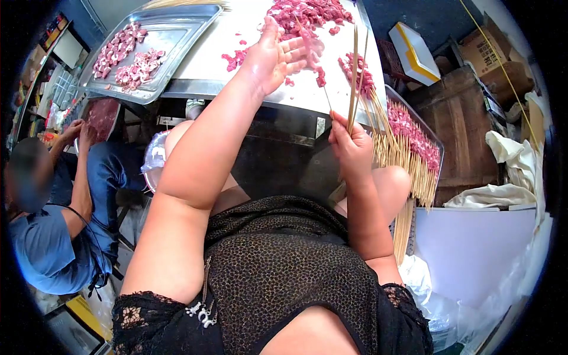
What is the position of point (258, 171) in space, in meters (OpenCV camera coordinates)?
(-0.112, -0.002, 0.898)

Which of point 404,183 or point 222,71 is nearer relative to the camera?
point 222,71

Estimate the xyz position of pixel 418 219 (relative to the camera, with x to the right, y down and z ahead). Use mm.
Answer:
(647, 226, 655)

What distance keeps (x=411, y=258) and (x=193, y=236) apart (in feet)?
3.04

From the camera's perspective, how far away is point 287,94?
347mm

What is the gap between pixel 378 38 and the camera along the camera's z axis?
2.338 ft

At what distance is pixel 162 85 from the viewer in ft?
0.90

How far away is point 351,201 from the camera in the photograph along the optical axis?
0.32 meters

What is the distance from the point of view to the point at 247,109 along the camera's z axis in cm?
24.9

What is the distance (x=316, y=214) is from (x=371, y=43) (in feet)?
1.76

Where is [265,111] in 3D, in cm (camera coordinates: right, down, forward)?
(-7.9, -29.8, 86.8)

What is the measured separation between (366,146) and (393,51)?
0.91 metres

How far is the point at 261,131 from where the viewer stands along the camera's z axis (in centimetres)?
85.2

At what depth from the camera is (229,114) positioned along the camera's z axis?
233 mm

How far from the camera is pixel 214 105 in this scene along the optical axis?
23.0 centimetres

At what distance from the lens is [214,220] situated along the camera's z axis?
31.9cm

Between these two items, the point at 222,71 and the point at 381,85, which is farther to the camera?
the point at 381,85

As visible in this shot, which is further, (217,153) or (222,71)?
(222,71)

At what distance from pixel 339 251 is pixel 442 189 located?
2.889 feet

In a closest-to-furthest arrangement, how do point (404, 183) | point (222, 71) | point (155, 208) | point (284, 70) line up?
point (155, 208), point (284, 70), point (222, 71), point (404, 183)

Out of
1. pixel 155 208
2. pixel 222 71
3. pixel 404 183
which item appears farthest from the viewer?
pixel 404 183

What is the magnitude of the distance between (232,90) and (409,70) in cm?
92.3

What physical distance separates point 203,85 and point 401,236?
2.969 feet
